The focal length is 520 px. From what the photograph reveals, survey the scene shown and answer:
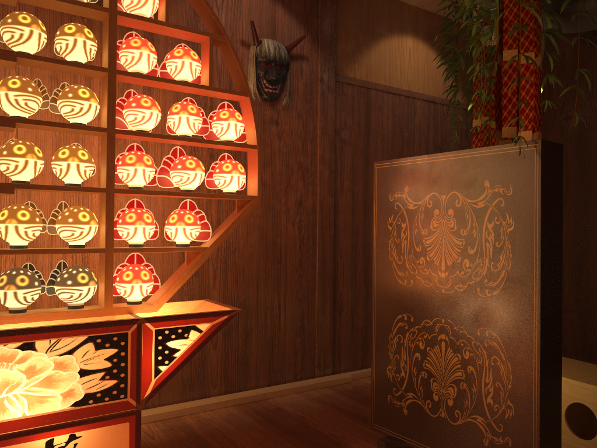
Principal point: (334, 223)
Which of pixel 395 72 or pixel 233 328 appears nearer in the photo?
pixel 233 328

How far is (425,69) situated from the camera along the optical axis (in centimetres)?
372

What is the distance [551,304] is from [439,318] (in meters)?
0.43

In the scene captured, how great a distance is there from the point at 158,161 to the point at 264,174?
603 millimetres

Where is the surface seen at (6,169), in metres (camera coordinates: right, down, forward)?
(-1.10, -0.18, 1.72)

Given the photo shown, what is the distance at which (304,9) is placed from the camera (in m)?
3.12

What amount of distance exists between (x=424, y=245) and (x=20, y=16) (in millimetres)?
1657

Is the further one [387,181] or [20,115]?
[387,181]

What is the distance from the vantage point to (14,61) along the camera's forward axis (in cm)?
172

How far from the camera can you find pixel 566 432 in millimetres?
2159

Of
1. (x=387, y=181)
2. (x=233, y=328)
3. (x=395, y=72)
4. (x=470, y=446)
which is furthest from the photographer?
(x=395, y=72)

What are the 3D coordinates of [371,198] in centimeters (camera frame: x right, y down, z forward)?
(24, -17, 343)

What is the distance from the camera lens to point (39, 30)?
1761mm

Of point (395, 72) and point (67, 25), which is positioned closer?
point (67, 25)

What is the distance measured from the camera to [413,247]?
213 centimetres

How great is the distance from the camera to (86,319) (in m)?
2.03

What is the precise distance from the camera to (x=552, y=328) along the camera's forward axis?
1.75 m

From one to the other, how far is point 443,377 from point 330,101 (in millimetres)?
1881

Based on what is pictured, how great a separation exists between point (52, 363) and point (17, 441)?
249 millimetres

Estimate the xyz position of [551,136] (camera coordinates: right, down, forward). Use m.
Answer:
(1.72, -0.70, 4.10)

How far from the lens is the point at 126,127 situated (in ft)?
6.67

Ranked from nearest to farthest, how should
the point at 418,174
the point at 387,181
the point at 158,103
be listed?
the point at 418,174, the point at 387,181, the point at 158,103

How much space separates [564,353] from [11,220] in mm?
3784
